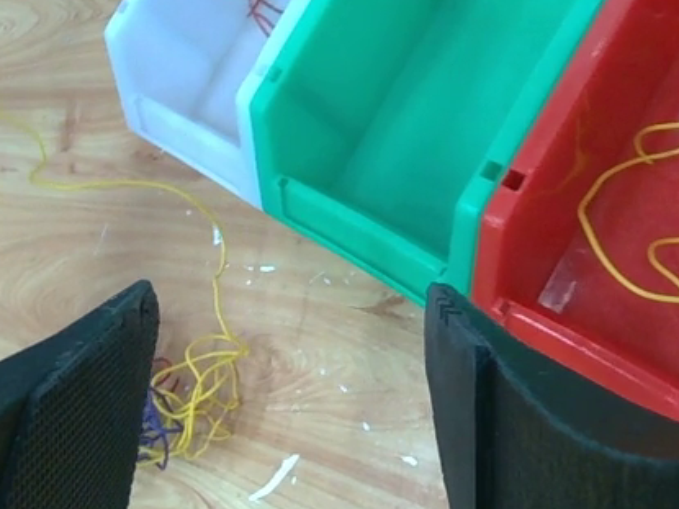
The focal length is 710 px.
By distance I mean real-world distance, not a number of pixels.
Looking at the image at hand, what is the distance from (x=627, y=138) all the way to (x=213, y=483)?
25.9 centimetres

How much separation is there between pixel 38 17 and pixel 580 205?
1.494 ft

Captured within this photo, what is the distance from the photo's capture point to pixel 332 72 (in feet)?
1.069

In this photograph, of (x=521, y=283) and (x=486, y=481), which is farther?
(x=521, y=283)

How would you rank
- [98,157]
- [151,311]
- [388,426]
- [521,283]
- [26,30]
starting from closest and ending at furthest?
[151,311] < [521,283] < [388,426] < [98,157] < [26,30]

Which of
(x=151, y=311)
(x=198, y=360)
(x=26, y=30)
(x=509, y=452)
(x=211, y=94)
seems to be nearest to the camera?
(x=509, y=452)

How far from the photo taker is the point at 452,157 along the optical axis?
34.2cm

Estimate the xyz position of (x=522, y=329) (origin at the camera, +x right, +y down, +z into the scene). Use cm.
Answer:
(6.8, 2.8, 26.7)

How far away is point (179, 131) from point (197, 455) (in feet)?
0.568

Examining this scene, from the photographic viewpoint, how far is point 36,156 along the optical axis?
499mm

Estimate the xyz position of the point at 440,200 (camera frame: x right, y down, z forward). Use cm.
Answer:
(4.9, -2.6, 34.0)

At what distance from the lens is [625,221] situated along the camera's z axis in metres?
0.297

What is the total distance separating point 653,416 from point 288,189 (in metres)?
0.259

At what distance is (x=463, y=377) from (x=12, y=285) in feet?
1.448

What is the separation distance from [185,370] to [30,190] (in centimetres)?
20.2

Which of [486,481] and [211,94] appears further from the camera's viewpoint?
[211,94]

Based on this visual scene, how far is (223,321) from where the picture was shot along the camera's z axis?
387 millimetres

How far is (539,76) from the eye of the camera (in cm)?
25.1

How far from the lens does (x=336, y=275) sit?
1.185 feet

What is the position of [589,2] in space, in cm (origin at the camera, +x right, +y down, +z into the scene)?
(8.9, -9.0, 24.8)

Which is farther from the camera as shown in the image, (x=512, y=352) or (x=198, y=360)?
(x=198, y=360)

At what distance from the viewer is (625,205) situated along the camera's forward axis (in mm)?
298

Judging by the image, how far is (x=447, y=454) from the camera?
0.121 m
